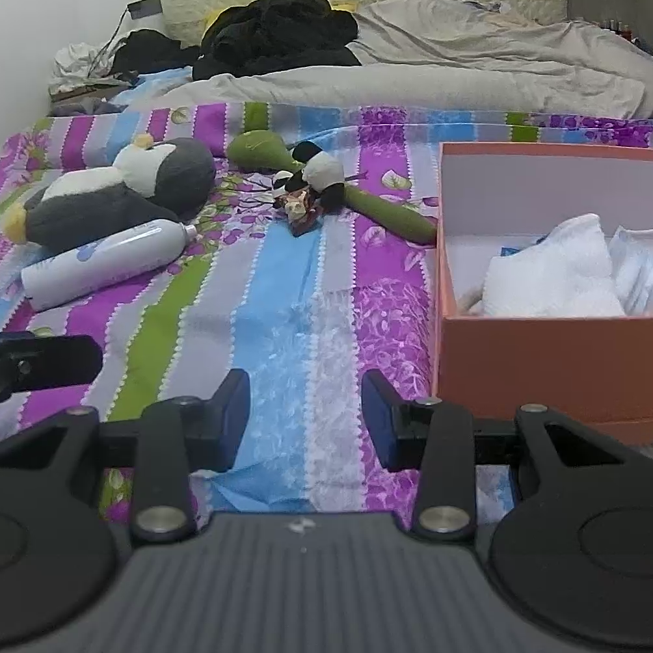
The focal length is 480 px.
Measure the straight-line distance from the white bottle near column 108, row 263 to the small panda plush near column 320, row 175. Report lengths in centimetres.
Estimated: 29.4 cm.
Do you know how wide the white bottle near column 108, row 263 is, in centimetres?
It's about 6.0 cm across.
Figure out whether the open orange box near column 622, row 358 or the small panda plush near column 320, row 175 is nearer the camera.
Looks like the open orange box.
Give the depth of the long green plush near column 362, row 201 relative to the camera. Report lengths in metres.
Close to 0.623 m.
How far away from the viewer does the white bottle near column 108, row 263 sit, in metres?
Somewhere near 0.566 m.
